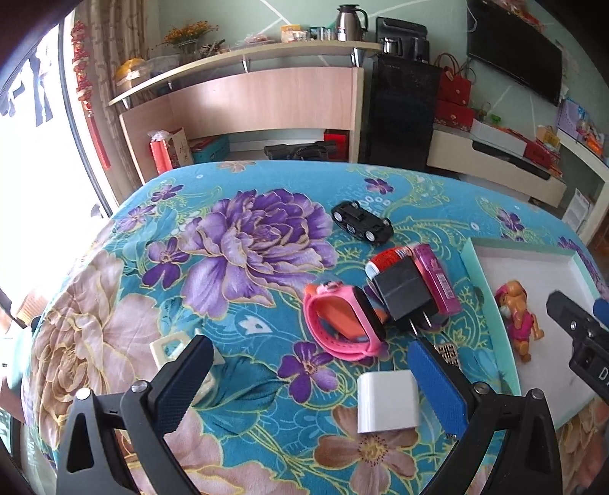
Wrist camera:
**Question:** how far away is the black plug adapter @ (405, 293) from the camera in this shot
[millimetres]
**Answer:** Roughly 173 mm.

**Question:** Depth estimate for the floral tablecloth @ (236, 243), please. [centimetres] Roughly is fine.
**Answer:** Close to 26 cm.

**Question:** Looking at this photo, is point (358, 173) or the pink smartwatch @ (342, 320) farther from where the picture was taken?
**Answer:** Point (358, 173), I'd say.

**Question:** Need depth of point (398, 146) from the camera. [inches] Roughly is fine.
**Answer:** The depth is 42 in.

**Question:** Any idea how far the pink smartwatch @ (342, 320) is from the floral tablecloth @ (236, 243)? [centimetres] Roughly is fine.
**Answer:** About 15 cm.

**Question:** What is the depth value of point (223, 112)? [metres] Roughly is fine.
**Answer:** Maybe 1.16 m.

